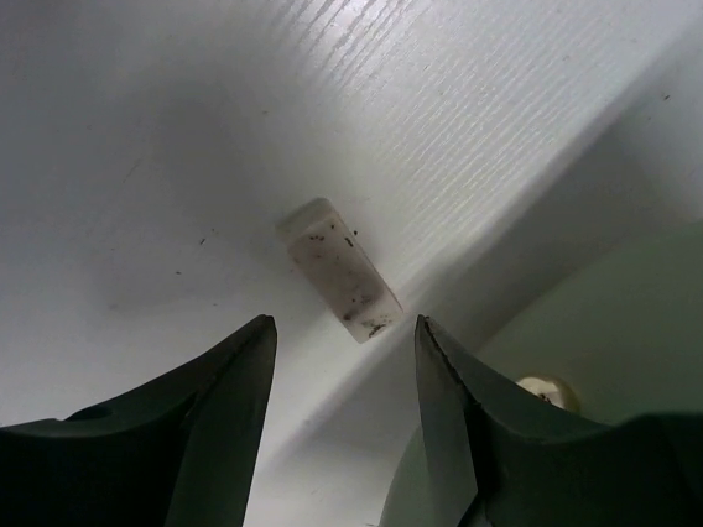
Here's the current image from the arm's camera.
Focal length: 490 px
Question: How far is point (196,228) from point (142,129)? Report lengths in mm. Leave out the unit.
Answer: 33

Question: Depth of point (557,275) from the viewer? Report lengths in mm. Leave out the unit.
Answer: 200

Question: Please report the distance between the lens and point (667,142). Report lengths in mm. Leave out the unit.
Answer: 175

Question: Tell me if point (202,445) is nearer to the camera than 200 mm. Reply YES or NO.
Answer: YES

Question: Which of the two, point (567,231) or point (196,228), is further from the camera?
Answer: point (567,231)

